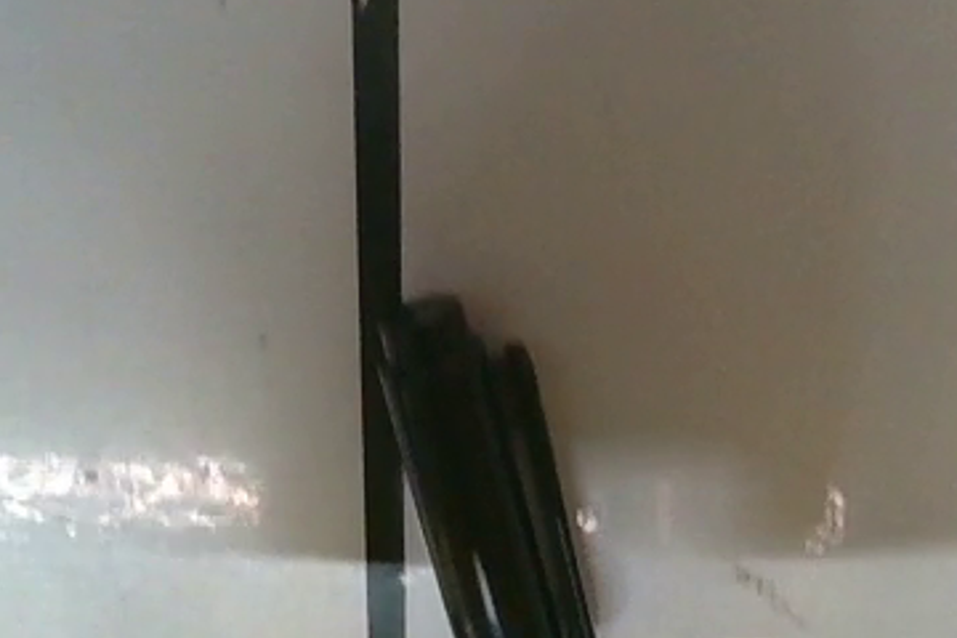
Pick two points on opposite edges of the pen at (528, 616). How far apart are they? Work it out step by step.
True size ≈ 1.4 cm
Edges: (455, 635), (587, 602)
Apparent size = √((587 - 455)² + (635 - 602)²) = 136 px
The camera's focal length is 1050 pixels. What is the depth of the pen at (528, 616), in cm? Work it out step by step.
Distance = focal length · true size / apparent size = 1050 · 1.4 / 136 = 10.8 cm
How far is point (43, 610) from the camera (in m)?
0.110
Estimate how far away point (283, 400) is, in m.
0.101
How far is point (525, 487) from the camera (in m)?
0.102
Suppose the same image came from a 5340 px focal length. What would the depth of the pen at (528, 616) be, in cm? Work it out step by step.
Distance = focal length · true size / apparent size = 5340 · 1.4 / 136 = 55.0 cm
